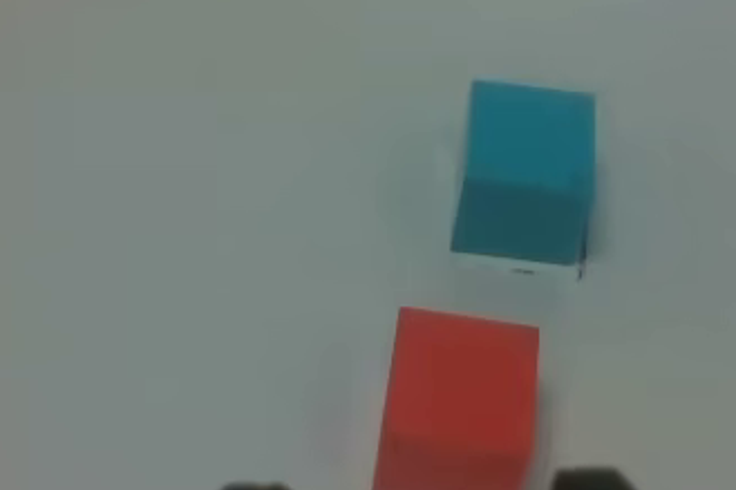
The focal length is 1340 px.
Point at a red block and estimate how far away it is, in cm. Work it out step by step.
Pixel: (457, 432)
Endpoints: (388, 402), (533, 424)
Span in the image = √((533 − 388)² + (424 − 402)²) = 147 px
Real span ≈ 3.8 cm
Distance = focal length × real span / span in the image = 1340 × 3.8 / 147 = 34.6 cm
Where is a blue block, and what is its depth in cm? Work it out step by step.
Pixel: (526, 198)
Endpoints: (518, 257), (540, 89)
Span in the image = √((540 − 518)² + (257 − 89)²) = 169 px
Real span ≈ 5.3 cm
Distance = focal length × real span / span in the image = 1340 × 5.3 / 169 = 42.0 cm
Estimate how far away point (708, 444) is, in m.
0.39
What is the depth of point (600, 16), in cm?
49.6
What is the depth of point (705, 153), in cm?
45.6
